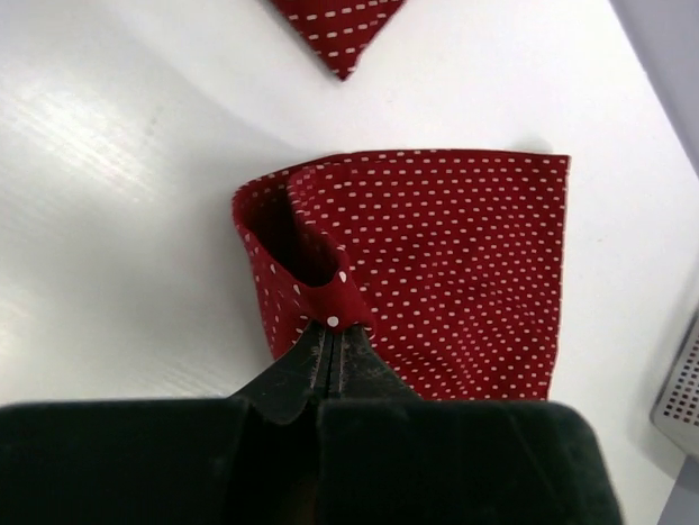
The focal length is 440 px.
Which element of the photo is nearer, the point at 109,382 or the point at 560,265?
the point at 109,382

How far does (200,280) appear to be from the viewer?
0.296m

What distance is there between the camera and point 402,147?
1.183 feet

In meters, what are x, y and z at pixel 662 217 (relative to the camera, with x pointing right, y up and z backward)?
(0.412, 0.059, -0.569)

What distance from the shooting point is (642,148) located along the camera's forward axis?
528 millimetres

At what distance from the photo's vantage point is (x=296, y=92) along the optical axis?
0.312 meters

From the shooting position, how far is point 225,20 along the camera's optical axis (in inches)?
11.17

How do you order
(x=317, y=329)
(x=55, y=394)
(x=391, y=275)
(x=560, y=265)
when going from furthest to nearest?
(x=560, y=265), (x=391, y=275), (x=55, y=394), (x=317, y=329)

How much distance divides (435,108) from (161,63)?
0.213 m

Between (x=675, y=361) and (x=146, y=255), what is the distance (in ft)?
2.344

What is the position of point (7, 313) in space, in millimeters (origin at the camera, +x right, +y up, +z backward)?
(-193, -29, -247)

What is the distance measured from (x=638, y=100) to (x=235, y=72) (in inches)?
18.68

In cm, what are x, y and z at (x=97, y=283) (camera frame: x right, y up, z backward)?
(-15.3, -1.3, -26.7)

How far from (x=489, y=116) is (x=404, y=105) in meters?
0.096

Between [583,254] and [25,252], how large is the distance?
1.689 ft

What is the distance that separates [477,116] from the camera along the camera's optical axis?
0.394 meters

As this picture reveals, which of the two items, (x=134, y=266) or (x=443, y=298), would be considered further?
(x=443, y=298)

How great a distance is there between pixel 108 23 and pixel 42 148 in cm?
8.1

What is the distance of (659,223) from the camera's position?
0.568m

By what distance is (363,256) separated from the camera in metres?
0.339

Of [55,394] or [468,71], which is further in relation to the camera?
[468,71]

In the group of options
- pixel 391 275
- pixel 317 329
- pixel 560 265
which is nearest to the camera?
pixel 317 329

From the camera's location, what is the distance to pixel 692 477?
70.9 centimetres
